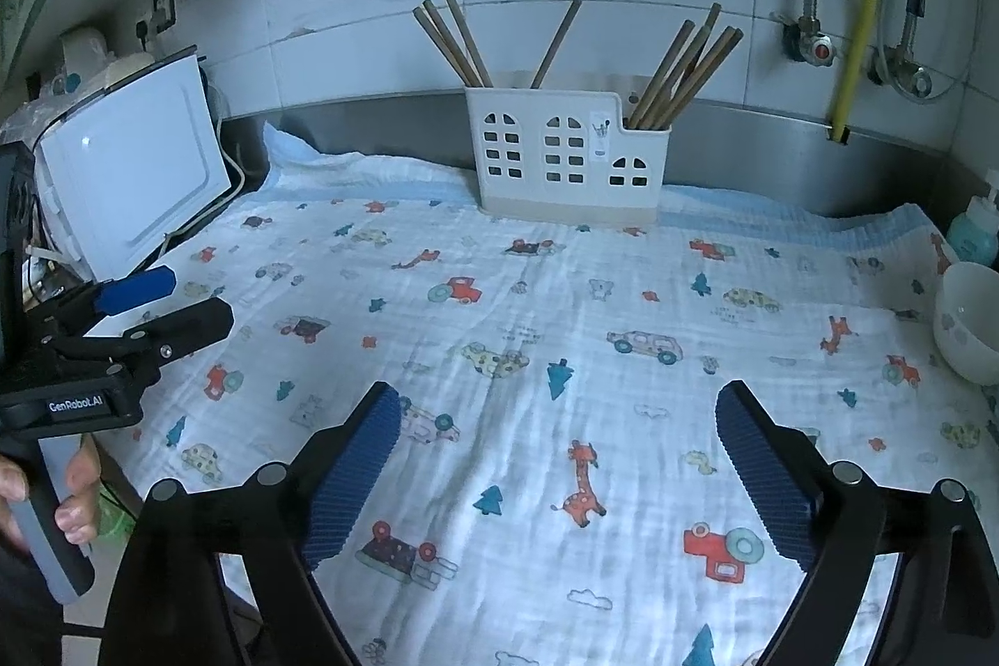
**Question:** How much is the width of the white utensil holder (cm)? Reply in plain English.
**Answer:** The white utensil holder: about 18.7 centimetres.

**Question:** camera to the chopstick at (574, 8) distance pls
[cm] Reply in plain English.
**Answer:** Its depth is about 40.1 centimetres.

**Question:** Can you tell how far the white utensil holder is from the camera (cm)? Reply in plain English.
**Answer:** Roughly 39.7 centimetres from the viewpoint.

